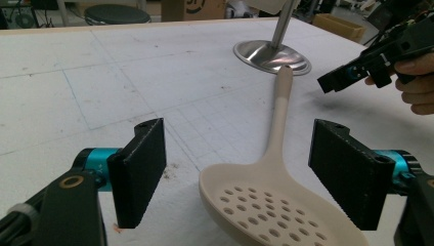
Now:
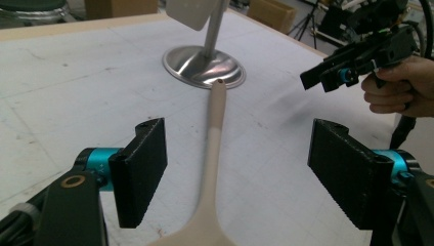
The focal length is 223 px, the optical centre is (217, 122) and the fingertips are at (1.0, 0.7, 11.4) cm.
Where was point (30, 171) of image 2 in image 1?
[132, 108]
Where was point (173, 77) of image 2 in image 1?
[243, 62]
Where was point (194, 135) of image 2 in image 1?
[262, 105]
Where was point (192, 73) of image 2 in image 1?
[261, 60]
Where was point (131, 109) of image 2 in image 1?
[207, 80]
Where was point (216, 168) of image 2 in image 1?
[282, 130]
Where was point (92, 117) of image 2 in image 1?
[176, 81]
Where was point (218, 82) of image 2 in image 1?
[285, 67]
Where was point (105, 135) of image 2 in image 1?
[187, 94]
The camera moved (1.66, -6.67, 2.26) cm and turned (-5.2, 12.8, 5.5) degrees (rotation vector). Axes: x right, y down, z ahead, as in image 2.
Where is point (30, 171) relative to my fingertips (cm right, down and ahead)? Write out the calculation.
In image 1: (132, 108)
Lens distortion: small
Without the rotation = (132, 108) rotated by (5.2, -12.8, -5.5) degrees = (65, 96)
Parallax in y = 96 - 171 = -75 px
Pixels from centre = 96 - 122 = -26 px
Depth = (focal length · move down - pixels from centre · move ahead) / parallax = (223 · (-6.67) - (-26) · 2.26) / (-75) = (-1487.41 - (-58.76)) / (-75) = -1428.65 / (-75) = 19.0 cm
Right of the camera ≈ -16.1 cm
Down from the camera ≈ 4.2 cm
Offset = (right, down, depth) - fingertips = (-16.1, 4.2, 19.0) - (1.0, 0.7, 11.4) = (-17.1, 3.5, 7.6) cm
Between the fingers? no
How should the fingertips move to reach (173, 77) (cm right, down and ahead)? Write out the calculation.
In image 1: (243, 62)
Lens distortion: small
Without the rotation = (243, 62) rotated by (5.2, -12.8, -5.5) degrees = (186, 40)
Parallax in y = 40 - 77 = -37 px
Pixels from centre = 40 - 122 = -82 px
Depth = (focal length · move down - pixels from centre · move ahead) / parallax = (223 · (-6.67) - (-82) · 2.26) / (-37) = (-1487.41 - (-185.32)) / (-37) = -1302.09 / (-37) = 35.2 cm
Right of the camera = (x - centre x) · depth / focal length = (173 - 217) · 35.2 / 223 = -6.9 cm
Down from the camera = (y - centre y) · depth / focal length = (77 - 122) · 35.2 / 223 = -7.1 cm
Offset = (right, down, depth) - fingertips = (-6.9, -7.1, 35.2) - (1.0, 0.7, 11.4) = (-7.9, -7.8, 23.8) cm
Between the fingers? no
